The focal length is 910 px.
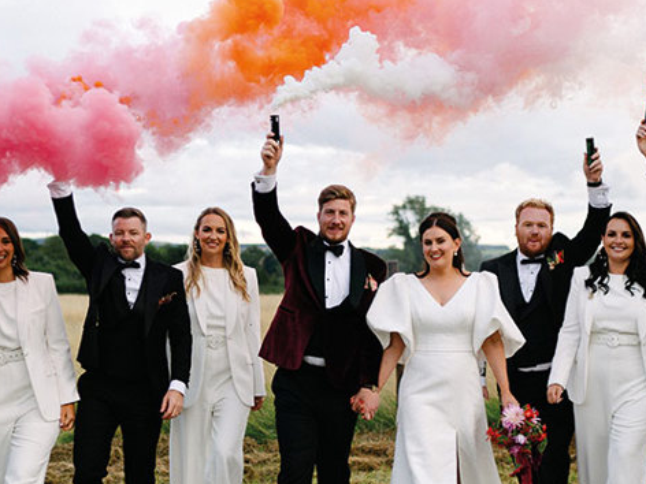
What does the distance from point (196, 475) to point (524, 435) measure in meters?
2.40

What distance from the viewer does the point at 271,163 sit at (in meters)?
6.29

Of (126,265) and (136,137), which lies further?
(136,137)

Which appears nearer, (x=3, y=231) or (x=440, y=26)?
(x=3, y=231)

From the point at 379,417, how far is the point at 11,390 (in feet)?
23.0

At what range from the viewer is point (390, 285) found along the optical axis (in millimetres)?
6076

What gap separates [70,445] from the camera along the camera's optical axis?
11.4m

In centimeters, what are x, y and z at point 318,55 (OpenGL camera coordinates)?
(-5, 201, -981)

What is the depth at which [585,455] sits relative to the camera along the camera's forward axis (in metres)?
6.43

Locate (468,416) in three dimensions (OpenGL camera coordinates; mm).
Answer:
(978, -1170, -6049)

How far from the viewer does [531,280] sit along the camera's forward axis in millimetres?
6836

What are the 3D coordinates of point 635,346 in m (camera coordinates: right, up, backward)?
(2.18, -0.73, -6.24)

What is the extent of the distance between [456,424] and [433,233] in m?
1.29

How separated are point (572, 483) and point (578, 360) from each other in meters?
3.98

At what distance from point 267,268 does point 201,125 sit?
103ft

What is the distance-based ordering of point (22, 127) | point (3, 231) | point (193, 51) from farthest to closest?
point (193, 51)
point (22, 127)
point (3, 231)

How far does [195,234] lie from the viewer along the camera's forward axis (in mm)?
6892

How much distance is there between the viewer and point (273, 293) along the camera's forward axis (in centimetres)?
3693

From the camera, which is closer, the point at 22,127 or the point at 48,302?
the point at 48,302

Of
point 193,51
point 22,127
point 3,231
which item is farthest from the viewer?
point 193,51

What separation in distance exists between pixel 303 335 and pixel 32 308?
1789 mm

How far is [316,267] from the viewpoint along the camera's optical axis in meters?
6.23

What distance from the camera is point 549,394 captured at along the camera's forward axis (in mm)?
6270
